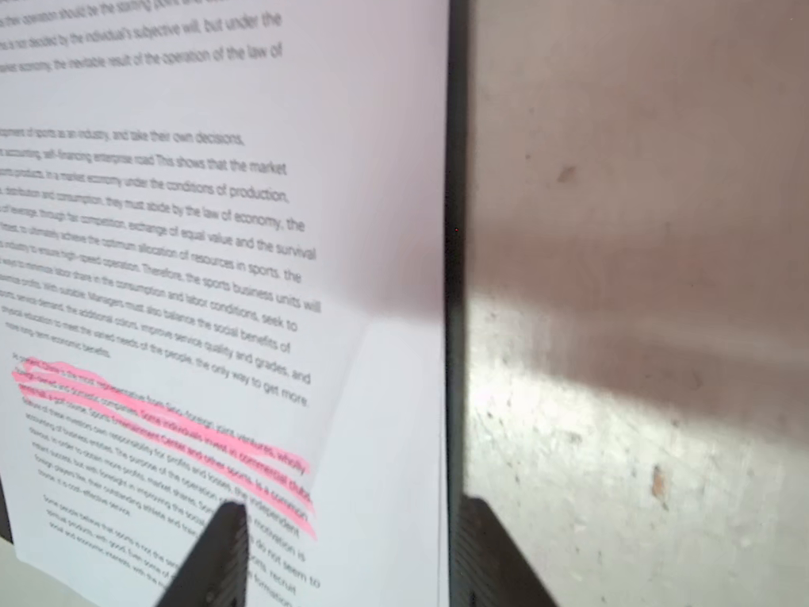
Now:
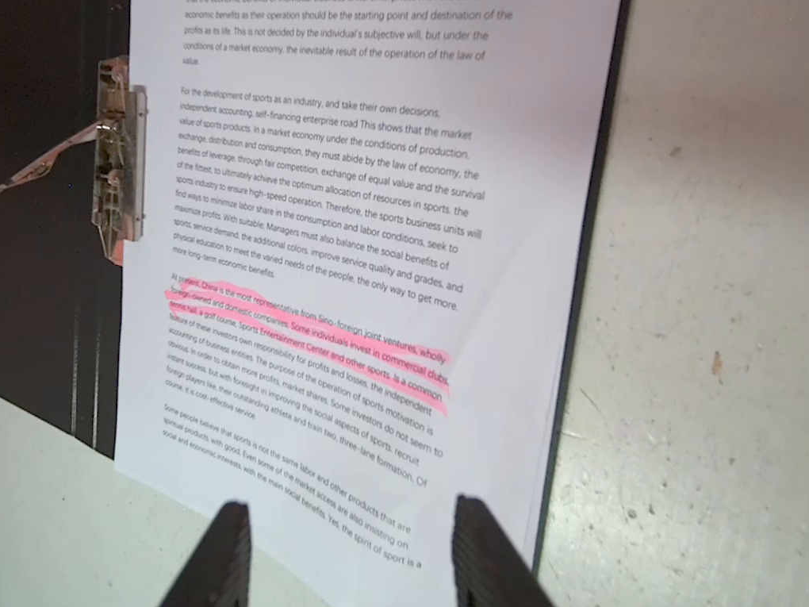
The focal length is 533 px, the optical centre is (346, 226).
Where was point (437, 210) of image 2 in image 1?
[265, 274]
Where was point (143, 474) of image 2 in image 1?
[42, 563]
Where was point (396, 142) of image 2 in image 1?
[201, 182]
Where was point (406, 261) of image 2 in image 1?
[243, 339]
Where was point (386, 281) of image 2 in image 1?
[227, 363]
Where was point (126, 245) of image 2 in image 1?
out of view
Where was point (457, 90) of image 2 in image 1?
[257, 103]
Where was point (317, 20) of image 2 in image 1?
[77, 19]
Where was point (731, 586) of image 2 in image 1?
out of view
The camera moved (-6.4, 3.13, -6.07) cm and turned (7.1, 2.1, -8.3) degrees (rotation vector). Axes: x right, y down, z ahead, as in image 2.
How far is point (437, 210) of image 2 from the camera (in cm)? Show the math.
In image 1: (265, 274)
Lens distortion: small
Corrected for the turn = (265, 274) rotated by (-7.1, -2.1, 8.3) degrees = (232, 328)
Shift in x = 232 - 437 = -205 px
Pixels from centre = 232 - 346 = -114 px
Depth = (focal length · move right - pixels from centre · move ahead) / shift = (533 · (-6.4) - (-114) · (-6.07)) / (-205) = (-3411.2 - 691.98) / (-205) = -4103.18 / (-205) = 20.0 cm
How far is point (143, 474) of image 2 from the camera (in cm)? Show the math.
In image 1: (42, 563)
Lens distortion: small, but non-square pixels can throw off triangulation
Depth ≈ 28.9 cm
